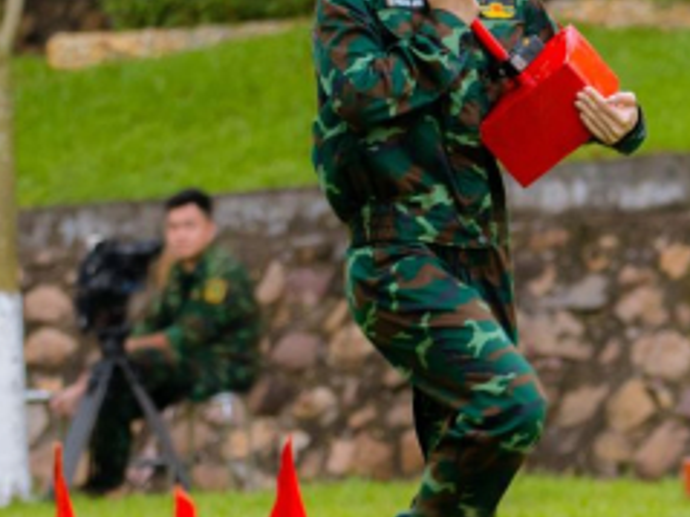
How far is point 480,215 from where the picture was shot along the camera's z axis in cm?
1204

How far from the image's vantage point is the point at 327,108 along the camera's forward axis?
11.9 metres

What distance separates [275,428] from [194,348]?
470 cm

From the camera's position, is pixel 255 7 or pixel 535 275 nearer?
pixel 535 275

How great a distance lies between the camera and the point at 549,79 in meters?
11.6

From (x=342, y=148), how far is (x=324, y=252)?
19.9 m

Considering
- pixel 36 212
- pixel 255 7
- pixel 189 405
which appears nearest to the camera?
pixel 189 405

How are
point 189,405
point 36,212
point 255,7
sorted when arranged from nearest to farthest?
1. point 189,405
2. point 36,212
3. point 255,7

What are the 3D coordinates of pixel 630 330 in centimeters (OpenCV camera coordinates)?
(174, 44, 3017)

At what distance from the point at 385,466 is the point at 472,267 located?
18.4m

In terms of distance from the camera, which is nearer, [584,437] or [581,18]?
[584,437]

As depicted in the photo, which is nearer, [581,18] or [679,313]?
[679,313]

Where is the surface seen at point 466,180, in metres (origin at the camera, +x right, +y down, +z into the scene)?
(0.29, -0.19, 12.01)

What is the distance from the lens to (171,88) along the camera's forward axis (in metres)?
38.7

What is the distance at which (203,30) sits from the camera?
41.4 metres

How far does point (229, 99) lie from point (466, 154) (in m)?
25.7

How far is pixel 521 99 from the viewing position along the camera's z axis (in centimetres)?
1168

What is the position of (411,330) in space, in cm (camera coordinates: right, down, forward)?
(16, 17, 1177)

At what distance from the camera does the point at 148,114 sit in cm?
3796

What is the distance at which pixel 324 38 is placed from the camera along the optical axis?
11.8 m

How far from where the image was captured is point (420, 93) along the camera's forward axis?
38.3 ft

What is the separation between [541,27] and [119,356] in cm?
1466

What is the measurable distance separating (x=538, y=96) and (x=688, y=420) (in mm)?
17731
